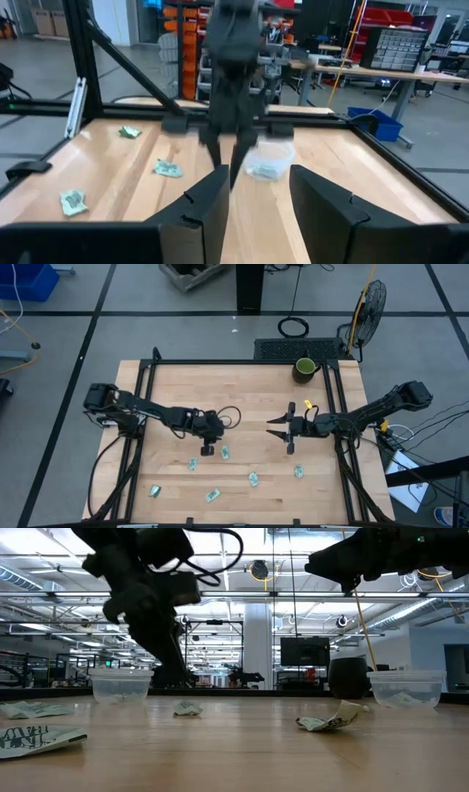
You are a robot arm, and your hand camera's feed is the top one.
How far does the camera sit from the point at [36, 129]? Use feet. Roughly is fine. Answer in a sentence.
The distance between the lens and the point at [36, 129] is 7 ft.
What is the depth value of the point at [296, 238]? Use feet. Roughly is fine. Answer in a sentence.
The distance from the camera to the point at [296, 238] is 1 ft.
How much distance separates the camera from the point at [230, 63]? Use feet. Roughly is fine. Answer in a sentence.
Along the camera's viewing axis, the point at [230, 63] is 1 ft out.
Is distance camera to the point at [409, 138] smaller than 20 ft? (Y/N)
Y.
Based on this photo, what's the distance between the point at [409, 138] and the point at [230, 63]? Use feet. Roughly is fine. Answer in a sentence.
The point at [409, 138] and the point at [230, 63] sit about 10 ft from each other.
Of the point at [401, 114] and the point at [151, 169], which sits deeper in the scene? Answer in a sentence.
Of the point at [401, 114] and the point at [151, 169], the more remote from the camera is the point at [401, 114].
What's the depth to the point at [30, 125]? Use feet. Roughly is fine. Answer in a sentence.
In this image, the depth of the point at [30, 125] is roughly 7 ft.
